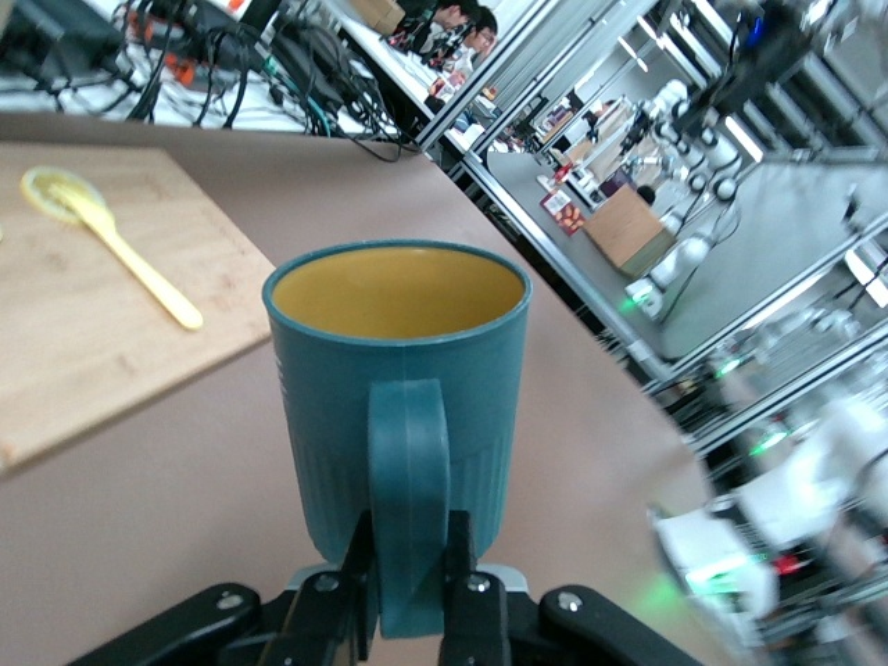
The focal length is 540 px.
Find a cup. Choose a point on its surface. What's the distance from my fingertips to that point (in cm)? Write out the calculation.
Where the fingertips would meet: at (414, 542), depth ≈ 16.4 cm
Cup: at (400, 403), depth ≈ 12.6 cm
Ahead = object depth − fingertip depth = 12.6 − 16.4 = -3.8 cm
Right of the fingertips ≈ -0.1 cm
Down from the fingertips ≈ -4.7 cm
Straight-line distance = √(ahead² + right² + down²) = √((-3.8)² + (-0.1)² + (-4.7)²) = 6.0 cm
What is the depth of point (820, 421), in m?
0.836
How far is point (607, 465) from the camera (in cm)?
98.1
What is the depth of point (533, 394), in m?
0.943
